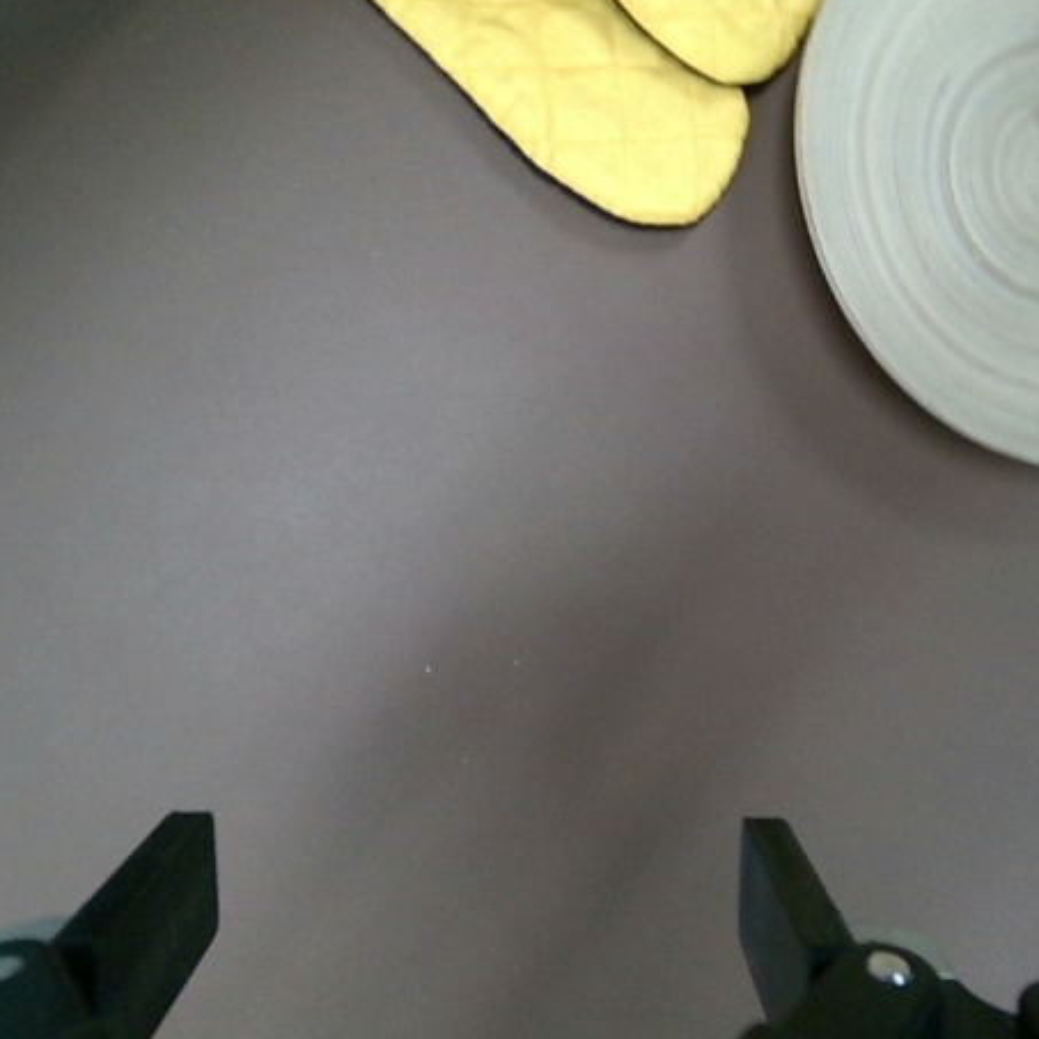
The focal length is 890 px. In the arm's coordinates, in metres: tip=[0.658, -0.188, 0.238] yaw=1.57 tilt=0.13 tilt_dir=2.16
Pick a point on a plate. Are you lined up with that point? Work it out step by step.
Plate: at (1033, 294)
Spot straight below the gripper: (459, 631)
Gap right in the image ≈ 0.275 m
Gap up in the image ≈ 0.150 m
Image right, in the arm's axes = (cos(yaw), sin(yaw)) = (cos(1.57), sin(1.57)) = (0.001, 1.000)
Image up, in the arm's axes = (-sin(yaw), cos(yaw)) = (-1.000, 0.001)
Move = gap right × image right + gap up × image up = 0.275 × (0.001, 1.000) + 0.150 × (-1.000, 0.001) = (-0.150, 0.275) m
Target = tip + move = (0.658, -0.188) + (-0.150, 0.275) = (0.508, 0.087) m
Distance to move = √((-0.150)² + 0.275²) = 0.313 m
Lined up (within 0.02 m)? 0.313 ≥ 0.02, so no
